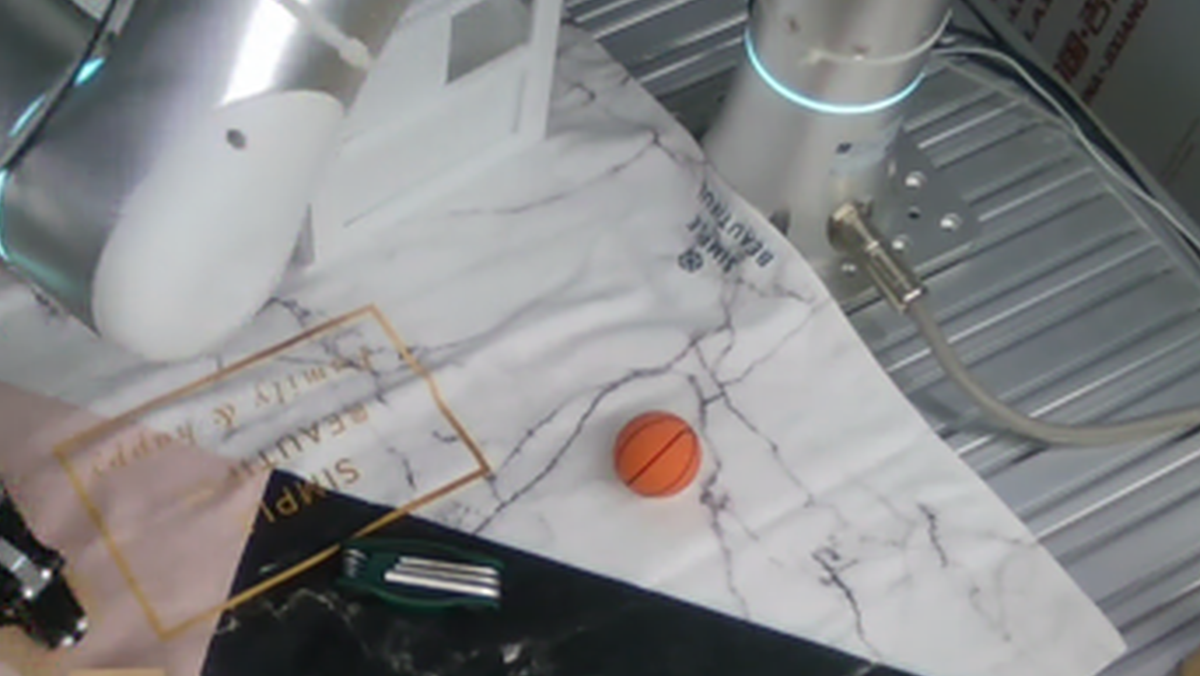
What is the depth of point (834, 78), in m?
1.055
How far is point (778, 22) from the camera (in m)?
1.052
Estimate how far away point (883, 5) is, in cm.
99.5
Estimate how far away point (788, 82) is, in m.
1.077
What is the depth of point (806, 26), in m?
1.032
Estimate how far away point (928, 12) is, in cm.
101.3
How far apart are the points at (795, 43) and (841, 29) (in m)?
0.037
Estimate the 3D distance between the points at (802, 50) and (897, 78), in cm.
6.8
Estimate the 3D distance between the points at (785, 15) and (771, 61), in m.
0.042
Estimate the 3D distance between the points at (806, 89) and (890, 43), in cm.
6.5
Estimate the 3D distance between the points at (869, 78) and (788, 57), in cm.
5.4
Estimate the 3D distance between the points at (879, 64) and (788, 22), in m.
0.065
